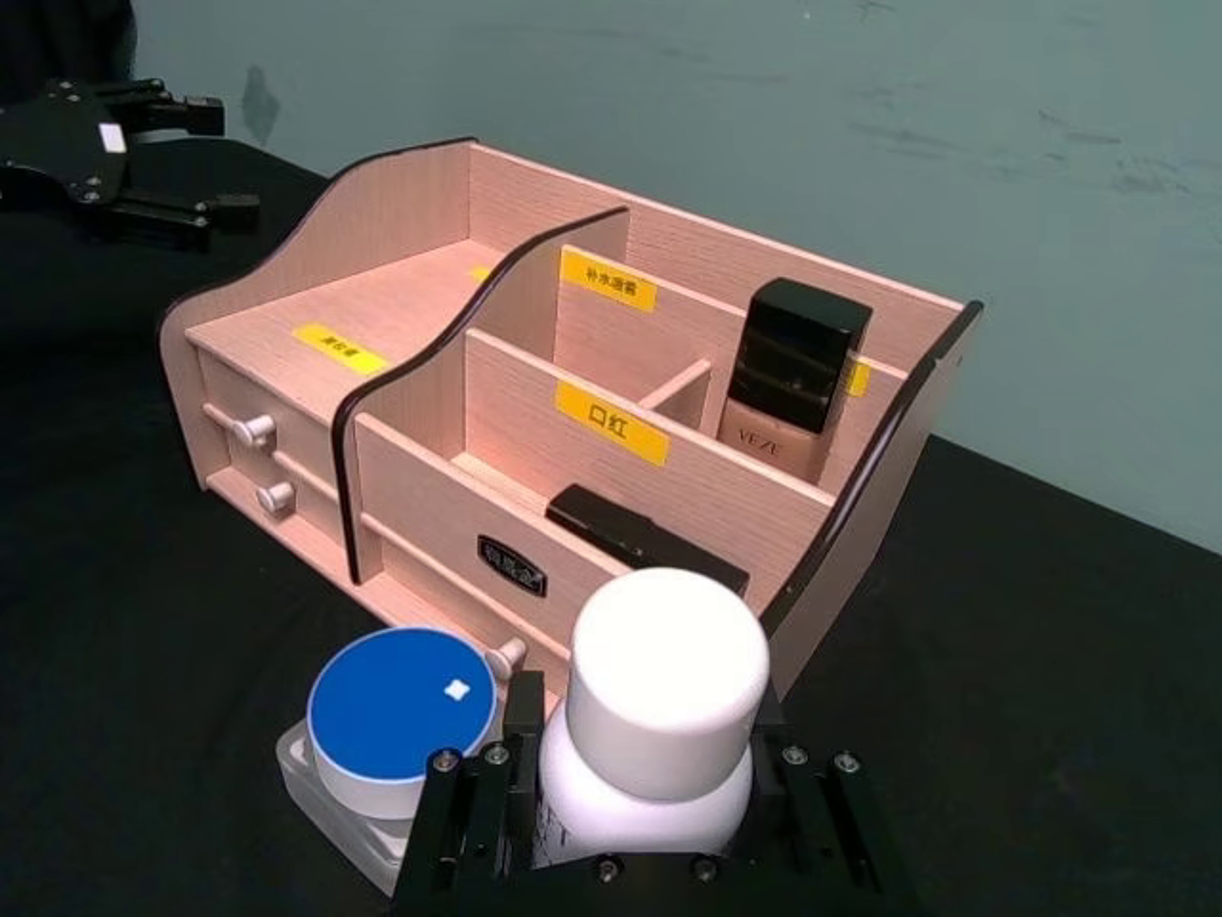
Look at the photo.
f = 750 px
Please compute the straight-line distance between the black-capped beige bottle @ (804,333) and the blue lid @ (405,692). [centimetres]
about 17 cm

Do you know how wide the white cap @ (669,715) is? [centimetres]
about 3 cm

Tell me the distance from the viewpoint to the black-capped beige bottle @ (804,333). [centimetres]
about 25 cm

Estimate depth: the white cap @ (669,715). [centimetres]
about 11 cm

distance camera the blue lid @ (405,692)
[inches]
about 9 in

